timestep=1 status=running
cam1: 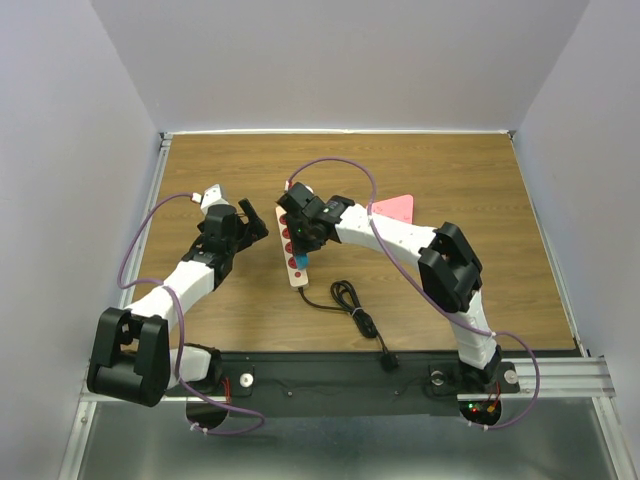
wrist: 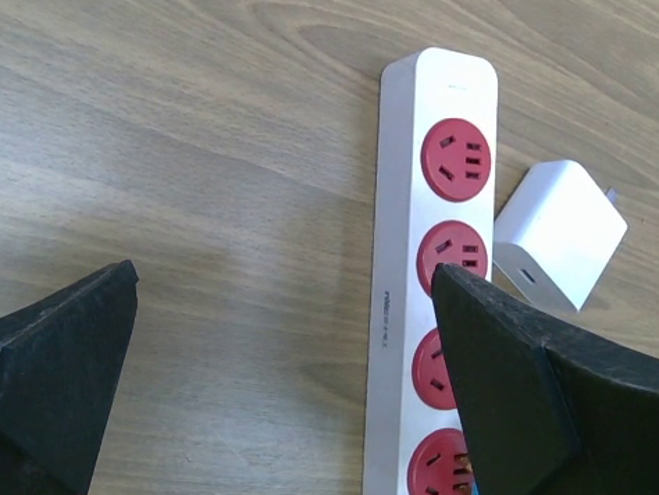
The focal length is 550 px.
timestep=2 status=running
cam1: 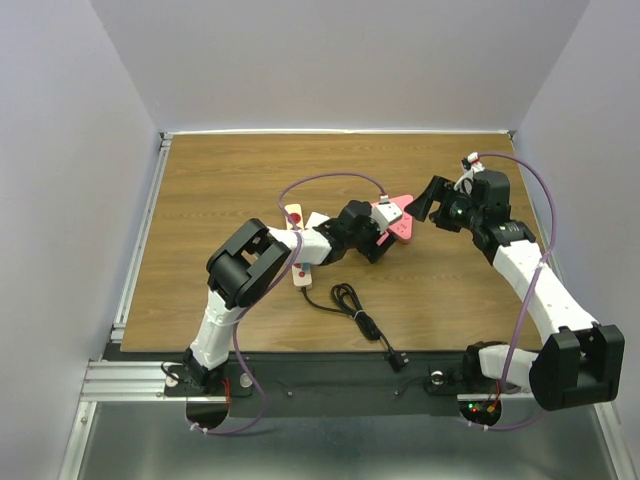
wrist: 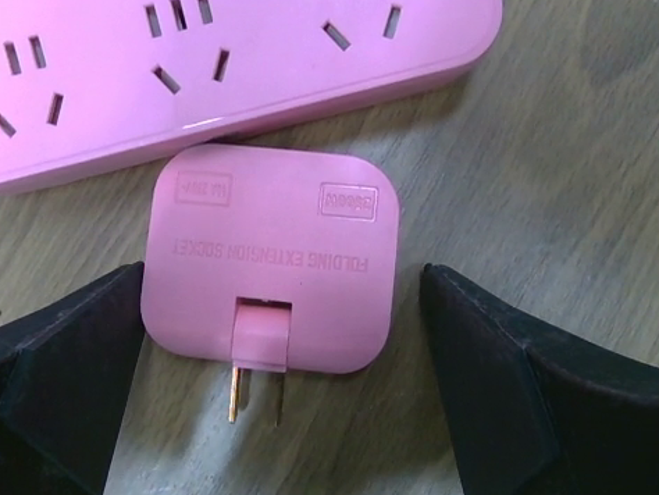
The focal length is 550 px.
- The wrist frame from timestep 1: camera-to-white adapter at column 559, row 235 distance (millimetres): 258
